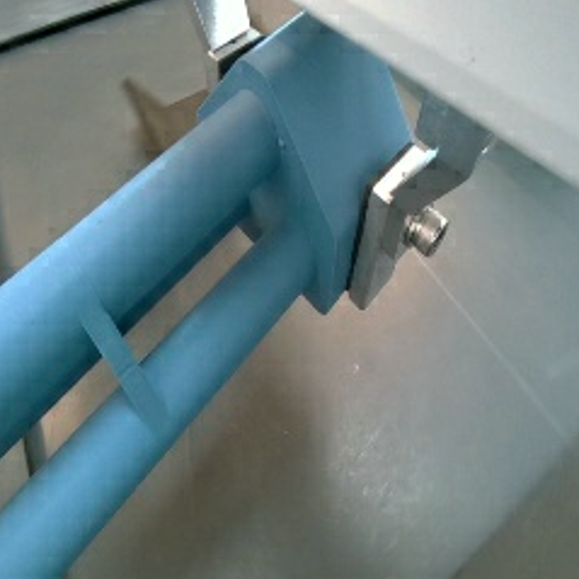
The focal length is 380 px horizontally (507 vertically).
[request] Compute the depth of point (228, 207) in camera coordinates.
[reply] 10.8 cm.
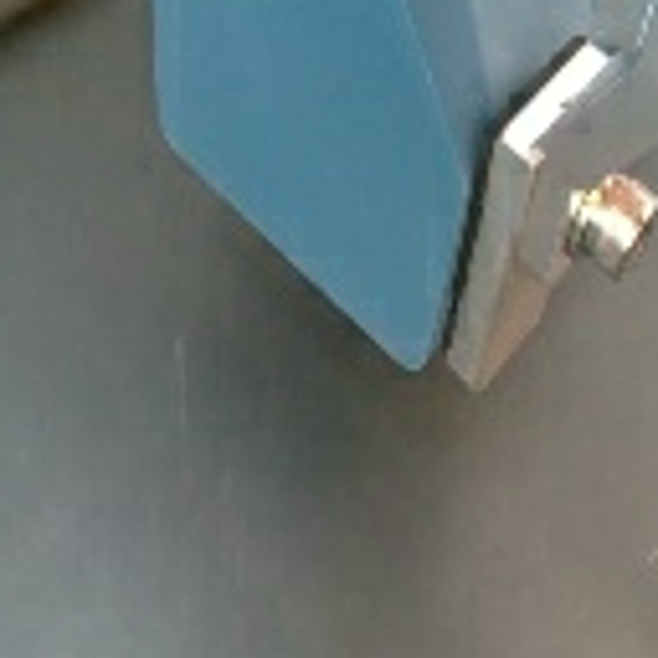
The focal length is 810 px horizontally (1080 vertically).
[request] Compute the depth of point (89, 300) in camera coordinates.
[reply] 17.6 cm.
